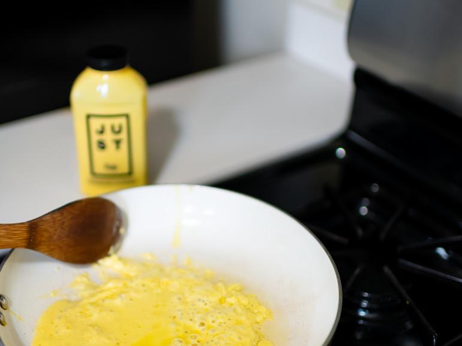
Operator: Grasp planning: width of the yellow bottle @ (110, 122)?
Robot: 0.067 m
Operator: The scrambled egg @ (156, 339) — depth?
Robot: 0.775 m
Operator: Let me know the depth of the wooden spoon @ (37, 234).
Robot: 0.795 m
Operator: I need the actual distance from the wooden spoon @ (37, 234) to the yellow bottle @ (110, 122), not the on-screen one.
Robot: 0.145 m
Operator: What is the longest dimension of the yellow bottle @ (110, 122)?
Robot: 0.136 m
